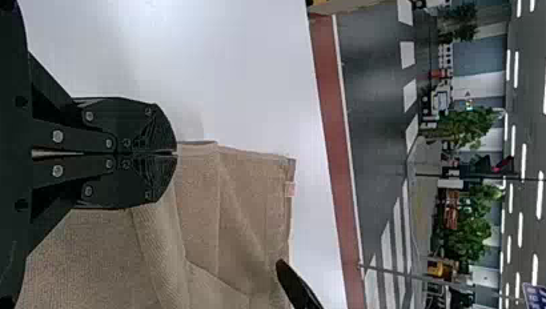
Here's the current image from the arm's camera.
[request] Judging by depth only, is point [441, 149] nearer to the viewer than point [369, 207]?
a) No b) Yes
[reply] a) No
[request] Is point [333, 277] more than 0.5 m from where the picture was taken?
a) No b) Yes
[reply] b) Yes
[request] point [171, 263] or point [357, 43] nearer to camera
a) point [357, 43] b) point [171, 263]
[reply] b) point [171, 263]
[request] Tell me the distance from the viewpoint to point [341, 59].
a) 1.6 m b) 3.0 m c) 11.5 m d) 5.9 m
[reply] b) 3.0 m
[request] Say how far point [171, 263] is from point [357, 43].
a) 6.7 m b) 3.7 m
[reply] b) 3.7 m
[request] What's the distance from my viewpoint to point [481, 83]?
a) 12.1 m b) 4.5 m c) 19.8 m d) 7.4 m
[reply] a) 12.1 m
